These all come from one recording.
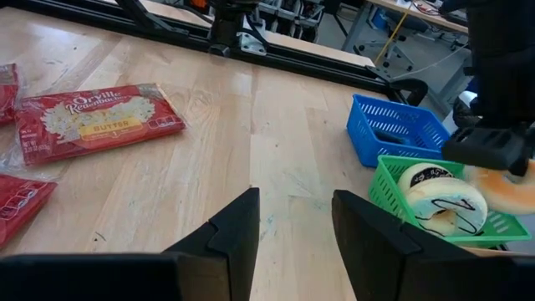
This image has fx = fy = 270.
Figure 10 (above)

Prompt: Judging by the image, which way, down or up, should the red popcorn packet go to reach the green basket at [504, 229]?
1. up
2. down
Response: 2. down

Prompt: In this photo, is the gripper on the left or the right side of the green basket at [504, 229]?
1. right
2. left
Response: 2. left

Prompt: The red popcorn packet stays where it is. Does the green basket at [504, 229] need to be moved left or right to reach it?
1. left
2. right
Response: 1. left

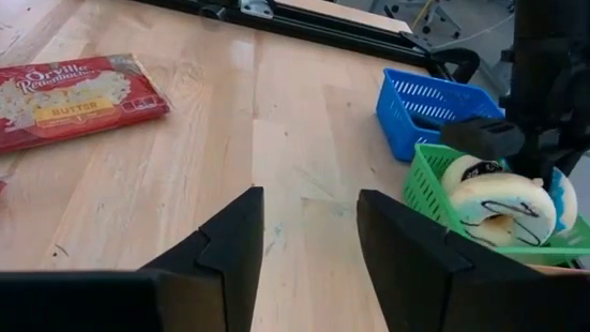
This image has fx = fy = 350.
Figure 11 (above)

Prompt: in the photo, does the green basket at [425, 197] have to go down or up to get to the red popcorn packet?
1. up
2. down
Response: 1. up

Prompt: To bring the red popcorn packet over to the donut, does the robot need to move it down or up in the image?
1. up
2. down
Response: 2. down

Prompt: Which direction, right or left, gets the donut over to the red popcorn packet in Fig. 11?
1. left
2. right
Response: 1. left

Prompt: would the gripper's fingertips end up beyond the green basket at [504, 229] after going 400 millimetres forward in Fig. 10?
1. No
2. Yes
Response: 2. Yes

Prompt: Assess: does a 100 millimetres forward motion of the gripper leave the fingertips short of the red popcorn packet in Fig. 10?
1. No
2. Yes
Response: 2. Yes

